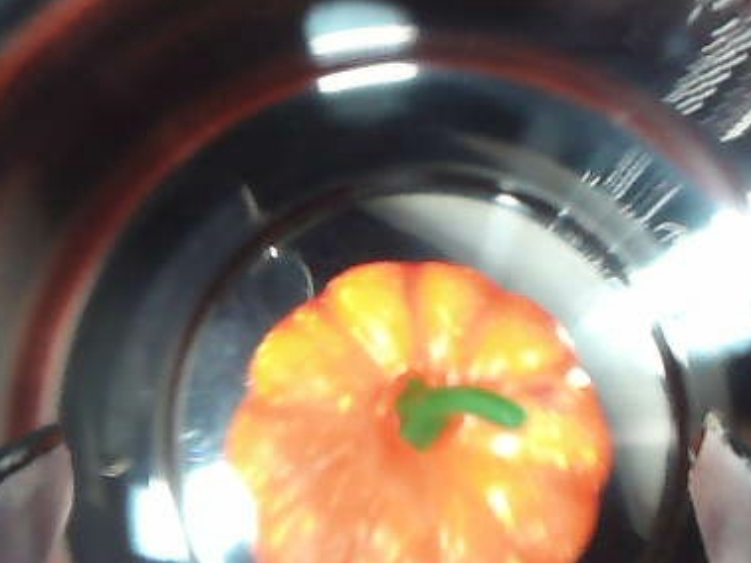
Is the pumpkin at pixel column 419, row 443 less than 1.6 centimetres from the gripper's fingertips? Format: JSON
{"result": false}
